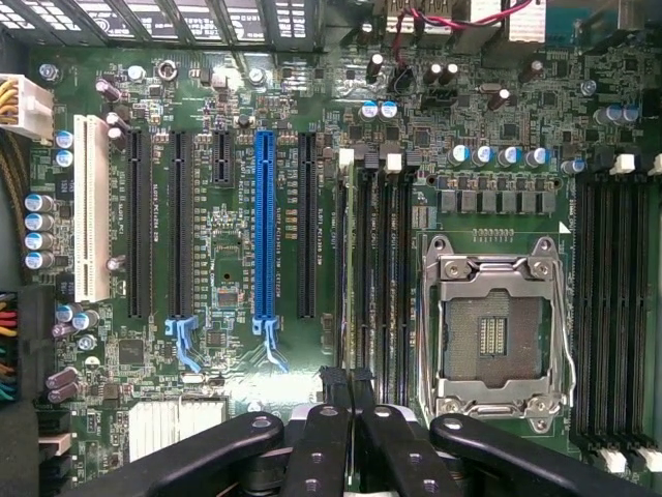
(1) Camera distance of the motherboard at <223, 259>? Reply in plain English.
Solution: Looks like 20.3 centimetres.
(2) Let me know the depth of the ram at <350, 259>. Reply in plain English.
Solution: 20.0 centimetres from the camera.
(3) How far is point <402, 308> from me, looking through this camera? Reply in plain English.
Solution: Approximately 20.5 centimetres.
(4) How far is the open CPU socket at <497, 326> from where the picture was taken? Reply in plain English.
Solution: That's 20.7 centimetres.
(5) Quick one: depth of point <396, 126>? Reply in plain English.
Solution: Point <396, 126> sits about 20.5 centimetres away.
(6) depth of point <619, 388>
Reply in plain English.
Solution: Maybe 21.1 centimetres.
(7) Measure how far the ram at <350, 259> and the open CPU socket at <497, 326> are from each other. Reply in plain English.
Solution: I'd say 8.3 centimetres.
